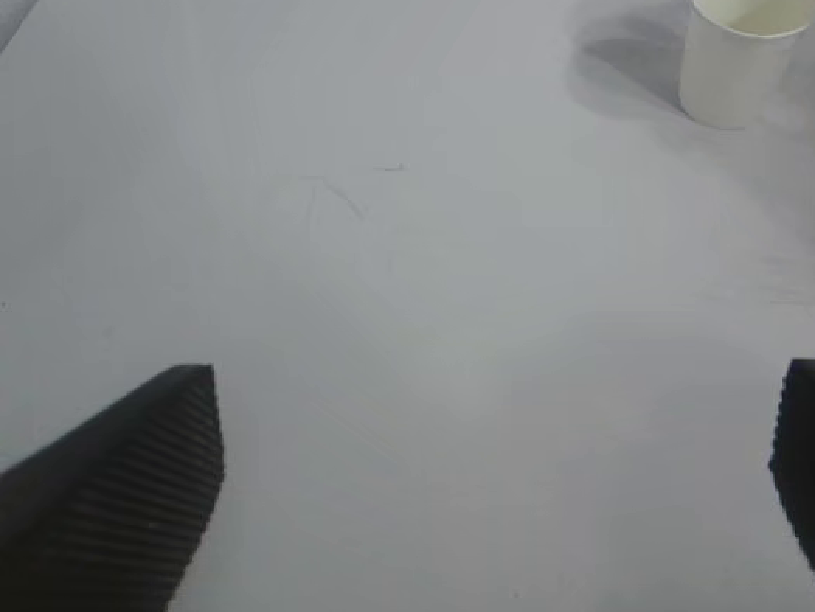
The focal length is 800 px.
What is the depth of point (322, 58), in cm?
53.7
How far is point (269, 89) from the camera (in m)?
0.519
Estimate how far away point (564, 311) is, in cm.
42.3
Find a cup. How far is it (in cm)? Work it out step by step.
Location: (756, 2)
Opposite edges: (693, 13), (786, 66)
Apparent span = √((786 - 693)² + (66 - 13)²) = 107 px
Actual span ≈ 6.2 cm
Distance from the camera = focal length · actual span / apparent span = 800 · 6.2 / 107 = 46.4 cm
